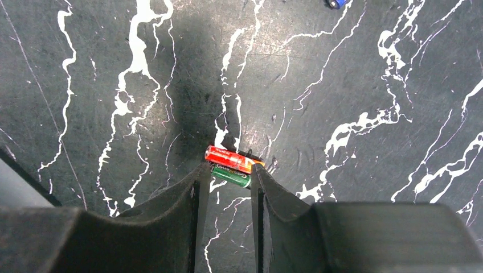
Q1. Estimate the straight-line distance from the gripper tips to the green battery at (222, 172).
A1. 25 millimeters

